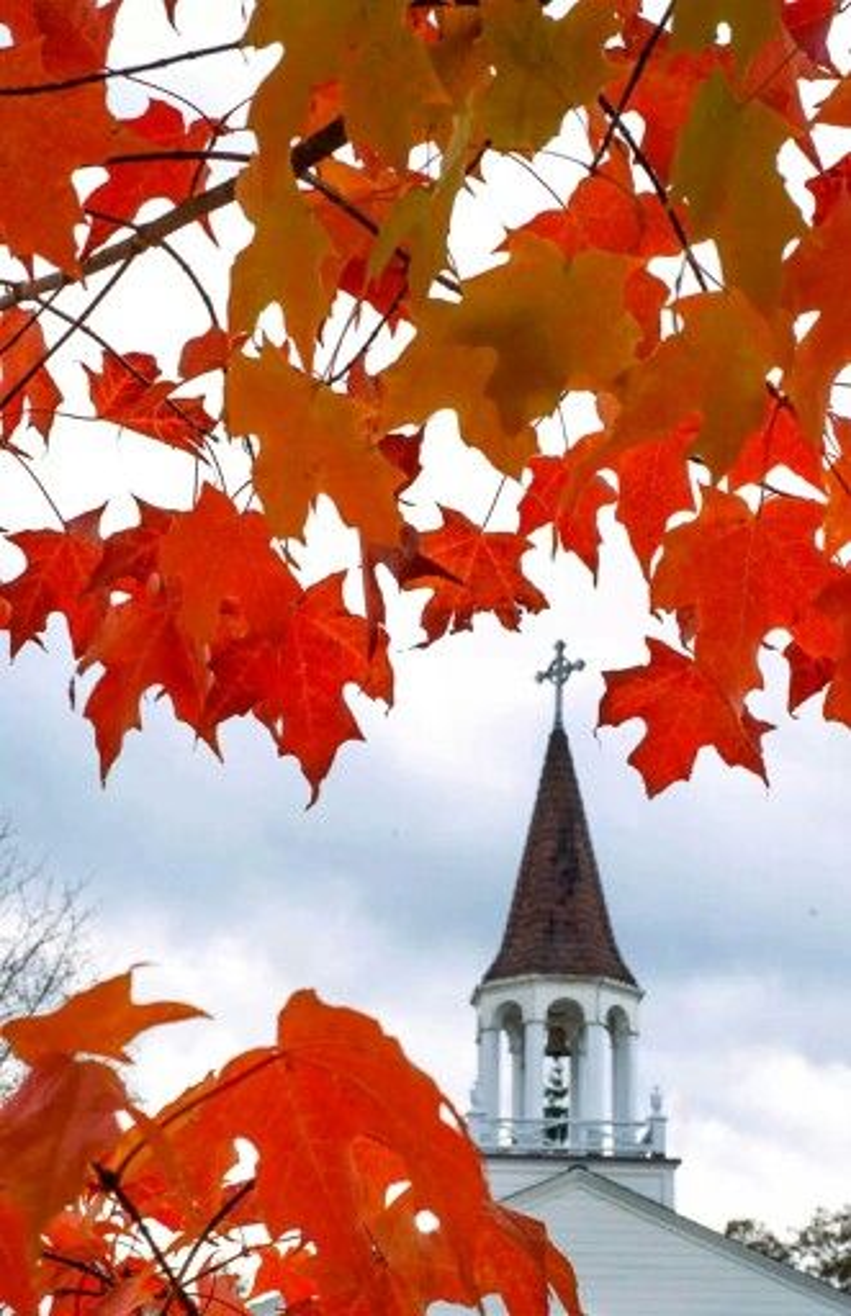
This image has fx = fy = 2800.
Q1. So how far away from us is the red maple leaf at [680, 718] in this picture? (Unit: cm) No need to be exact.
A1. 139 centimetres

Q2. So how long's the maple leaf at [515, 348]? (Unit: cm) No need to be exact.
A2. 13 centimetres

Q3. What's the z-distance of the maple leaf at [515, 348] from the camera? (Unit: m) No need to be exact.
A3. 1.29 metres

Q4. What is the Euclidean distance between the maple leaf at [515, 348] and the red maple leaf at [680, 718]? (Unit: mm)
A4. 217 millimetres

